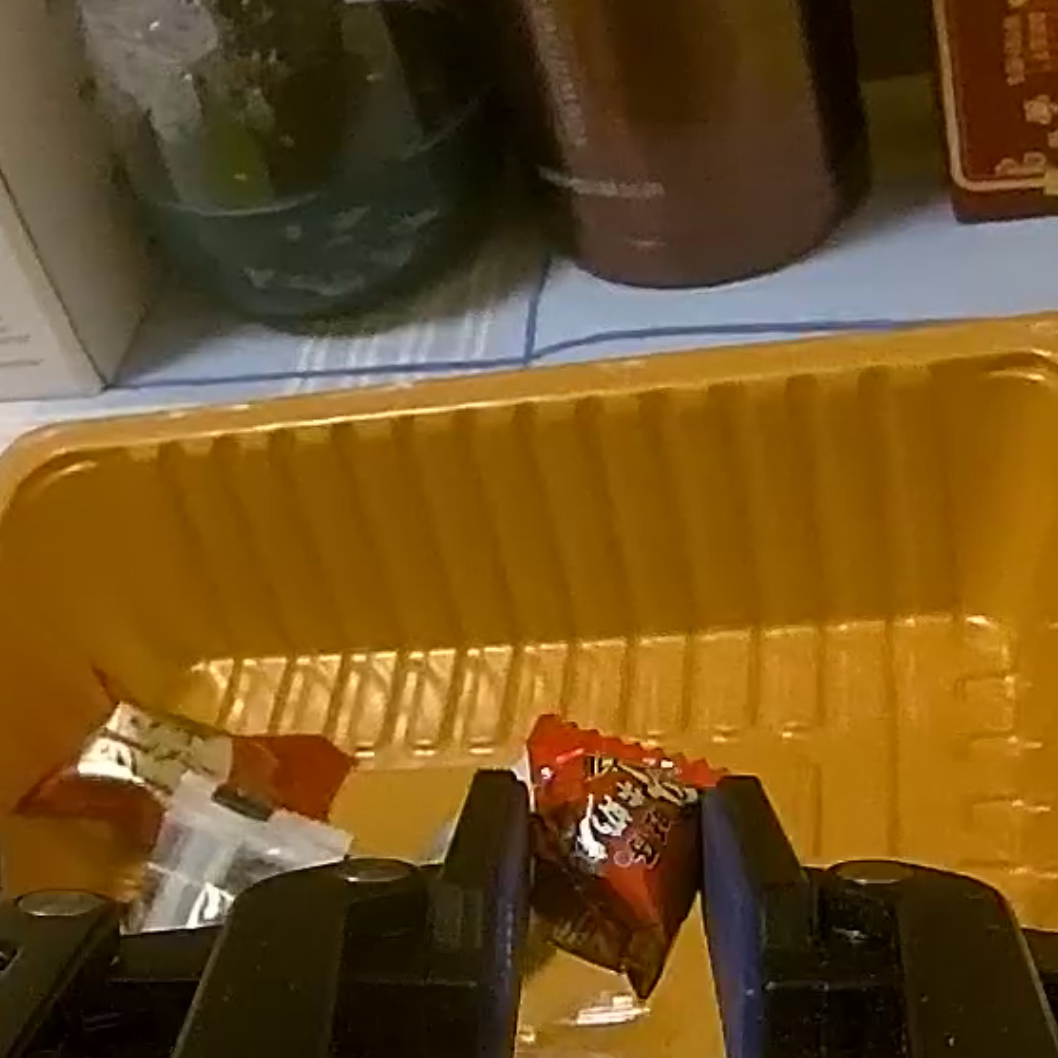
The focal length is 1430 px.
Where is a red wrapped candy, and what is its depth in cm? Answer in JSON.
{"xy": [620, 838], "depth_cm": 13.1}
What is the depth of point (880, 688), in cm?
31.2
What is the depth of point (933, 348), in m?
0.29
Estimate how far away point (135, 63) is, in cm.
37.9
